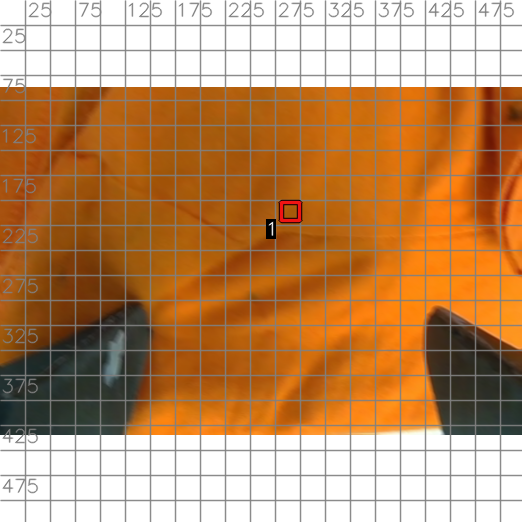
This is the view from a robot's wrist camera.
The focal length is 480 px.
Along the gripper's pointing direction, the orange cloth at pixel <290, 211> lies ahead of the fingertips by 2.6 centimetres.
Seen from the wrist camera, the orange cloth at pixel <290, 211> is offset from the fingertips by 0.3 centimetres right.
